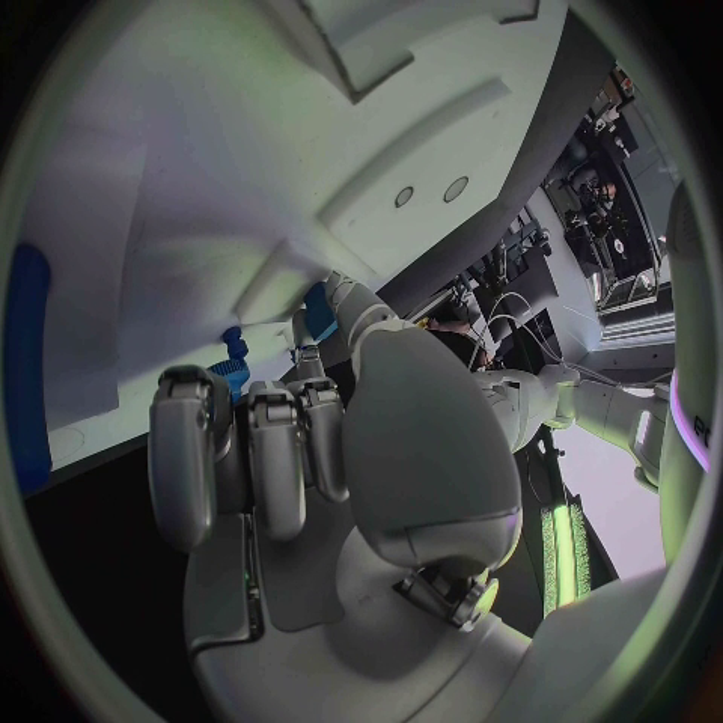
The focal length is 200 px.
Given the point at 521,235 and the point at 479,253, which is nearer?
the point at 479,253

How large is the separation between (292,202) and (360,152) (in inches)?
1.31

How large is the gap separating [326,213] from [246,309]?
2.40 inches

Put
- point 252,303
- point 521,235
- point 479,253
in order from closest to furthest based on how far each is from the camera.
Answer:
point 252,303 → point 479,253 → point 521,235

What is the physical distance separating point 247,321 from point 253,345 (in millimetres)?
58

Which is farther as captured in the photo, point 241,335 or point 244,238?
point 241,335

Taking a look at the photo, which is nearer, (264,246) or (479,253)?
(264,246)

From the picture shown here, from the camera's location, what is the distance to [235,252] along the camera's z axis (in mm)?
75

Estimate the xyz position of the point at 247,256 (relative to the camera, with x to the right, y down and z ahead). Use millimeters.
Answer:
(-50, -38, 82)

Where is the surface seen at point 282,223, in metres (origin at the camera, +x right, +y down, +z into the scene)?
(-0.033, -0.049, 0.079)

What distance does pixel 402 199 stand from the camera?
0.100m

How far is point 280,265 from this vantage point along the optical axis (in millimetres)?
94

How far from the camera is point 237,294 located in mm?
97

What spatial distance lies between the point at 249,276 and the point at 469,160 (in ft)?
0.462

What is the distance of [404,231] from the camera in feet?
0.442

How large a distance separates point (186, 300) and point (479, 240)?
17.17 inches

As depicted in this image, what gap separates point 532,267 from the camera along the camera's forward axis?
1.001 meters

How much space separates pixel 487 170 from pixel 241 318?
0.195m

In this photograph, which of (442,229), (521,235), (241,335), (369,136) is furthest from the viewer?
(521,235)

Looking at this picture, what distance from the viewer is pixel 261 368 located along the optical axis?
224 mm

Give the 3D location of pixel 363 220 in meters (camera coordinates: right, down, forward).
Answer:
(0.004, -0.060, 0.099)

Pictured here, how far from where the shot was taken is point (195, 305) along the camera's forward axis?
80 millimetres

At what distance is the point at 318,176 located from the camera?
0.069 m
